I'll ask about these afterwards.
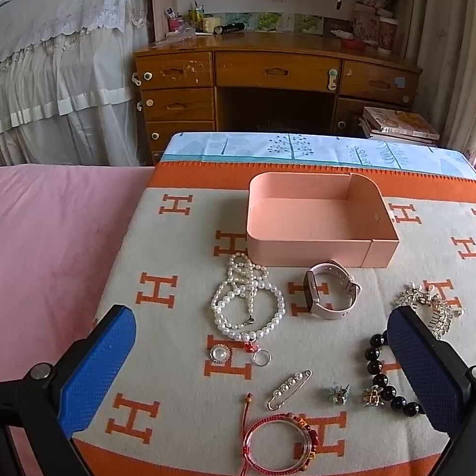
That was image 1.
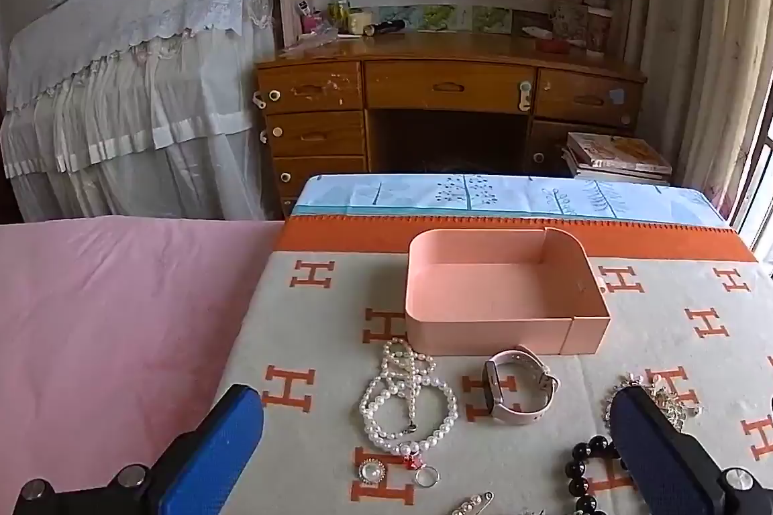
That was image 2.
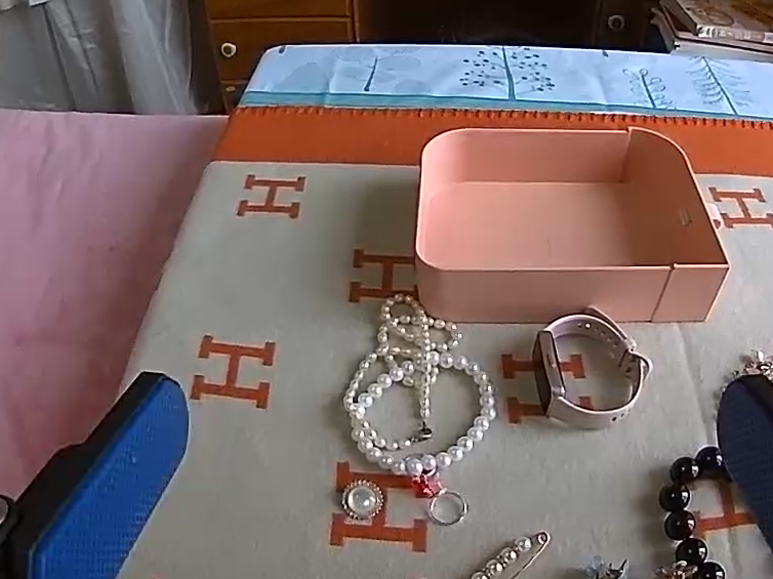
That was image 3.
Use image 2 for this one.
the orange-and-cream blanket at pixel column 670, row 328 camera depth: 0.38 metres.
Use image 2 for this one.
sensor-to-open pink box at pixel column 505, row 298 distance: 0.41 metres.
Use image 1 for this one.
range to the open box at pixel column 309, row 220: 0.41 metres.
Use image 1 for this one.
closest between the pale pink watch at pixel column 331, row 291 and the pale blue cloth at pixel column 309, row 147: The pale pink watch.
